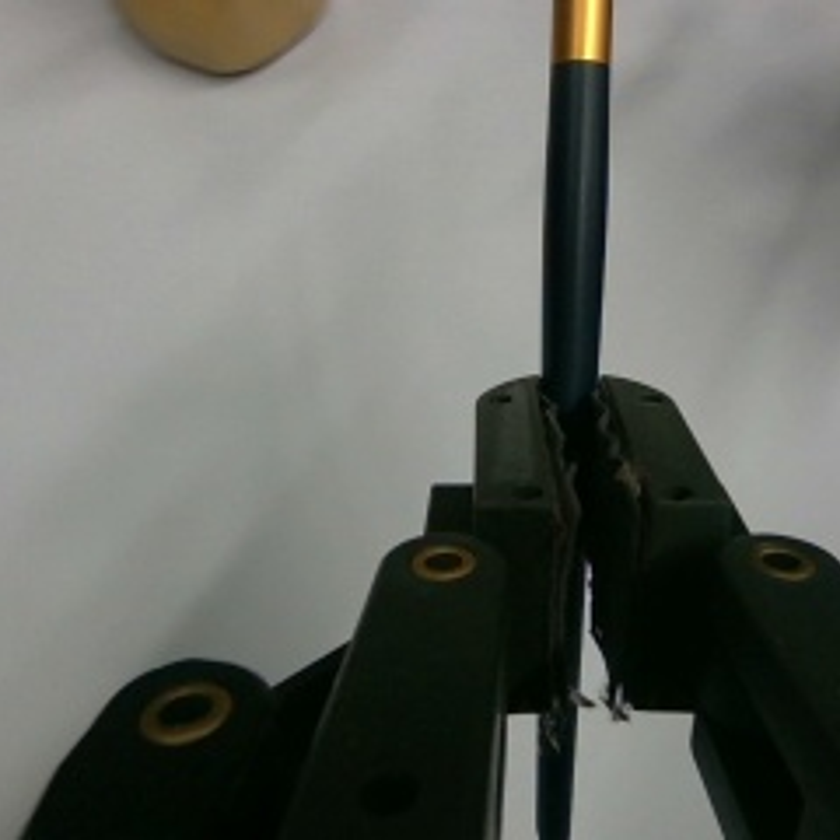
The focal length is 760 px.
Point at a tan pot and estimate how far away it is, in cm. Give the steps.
Position in the image: (218, 33)
Opposite edges: (138, 38), (306, 38)
Size in pixels = 306 - 138 = 168 px
True size ≈ 5.9 cm
Depth = focal length * true size / size in pixels = 760 * 5.9 / 168 = 26.7 cm
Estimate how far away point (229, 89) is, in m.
0.276
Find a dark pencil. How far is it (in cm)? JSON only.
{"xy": [572, 194], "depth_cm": 8.5}
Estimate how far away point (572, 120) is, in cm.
8.4
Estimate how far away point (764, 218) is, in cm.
29.7
